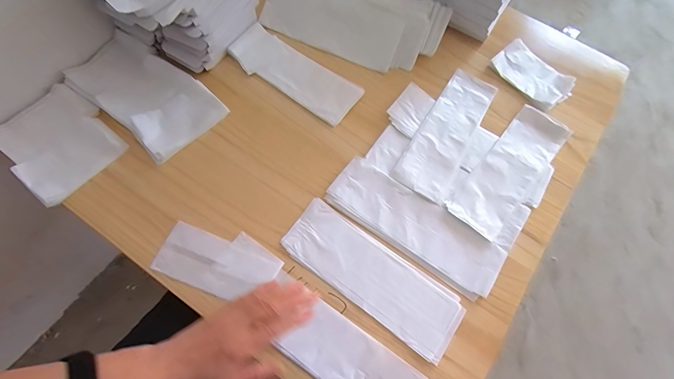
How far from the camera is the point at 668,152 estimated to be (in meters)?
1.076

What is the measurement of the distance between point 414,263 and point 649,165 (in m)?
0.983

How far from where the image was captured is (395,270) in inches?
19.26

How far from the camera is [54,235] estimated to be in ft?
2.480

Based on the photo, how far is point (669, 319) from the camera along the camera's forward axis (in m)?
0.921

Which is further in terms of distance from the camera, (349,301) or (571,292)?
(571,292)

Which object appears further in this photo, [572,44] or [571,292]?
[571,292]

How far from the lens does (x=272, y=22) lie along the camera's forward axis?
2.030ft

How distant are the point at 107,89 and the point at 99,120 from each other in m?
0.048

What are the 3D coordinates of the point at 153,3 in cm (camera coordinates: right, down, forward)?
(-22.5, -22.7, 43.8)

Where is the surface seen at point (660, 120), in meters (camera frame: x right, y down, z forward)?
(1.031, -0.218, 1.133)

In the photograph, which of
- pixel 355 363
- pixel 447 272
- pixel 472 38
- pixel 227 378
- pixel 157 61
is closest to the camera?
pixel 227 378

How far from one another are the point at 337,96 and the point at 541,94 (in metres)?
0.341

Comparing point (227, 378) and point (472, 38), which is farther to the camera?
point (472, 38)

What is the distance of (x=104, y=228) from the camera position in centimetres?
51.3

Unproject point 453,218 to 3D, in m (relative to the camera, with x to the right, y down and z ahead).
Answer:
(0.170, 0.043, 0.519)

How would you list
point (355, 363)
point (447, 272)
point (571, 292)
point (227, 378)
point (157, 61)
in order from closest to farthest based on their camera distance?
point (227, 378), point (355, 363), point (447, 272), point (157, 61), point (571, 292)

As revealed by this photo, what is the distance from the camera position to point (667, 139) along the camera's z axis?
1.095 metres

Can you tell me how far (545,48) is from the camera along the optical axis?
65.5cm

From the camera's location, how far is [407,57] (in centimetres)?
60.4

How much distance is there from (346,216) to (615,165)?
978 millimetres

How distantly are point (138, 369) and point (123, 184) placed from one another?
292mm

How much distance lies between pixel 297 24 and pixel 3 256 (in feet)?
2.433
